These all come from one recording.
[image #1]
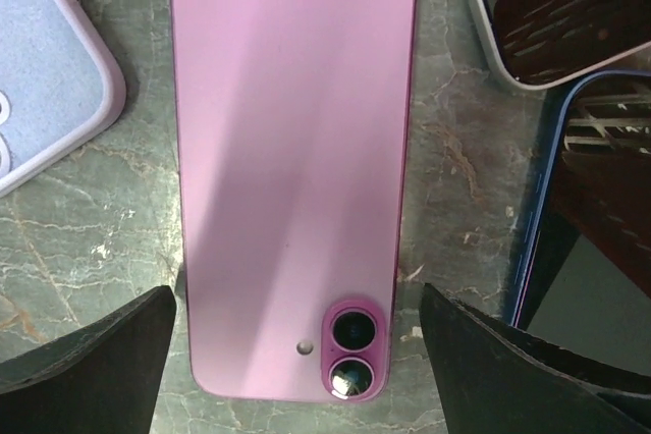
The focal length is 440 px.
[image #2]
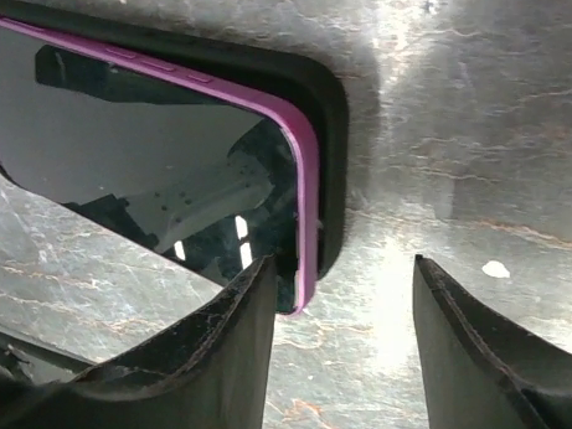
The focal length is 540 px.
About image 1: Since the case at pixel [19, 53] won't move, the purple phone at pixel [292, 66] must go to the left in the image to meet it.
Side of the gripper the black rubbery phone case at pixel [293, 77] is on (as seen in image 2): left
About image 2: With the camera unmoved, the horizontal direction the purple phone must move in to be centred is right.
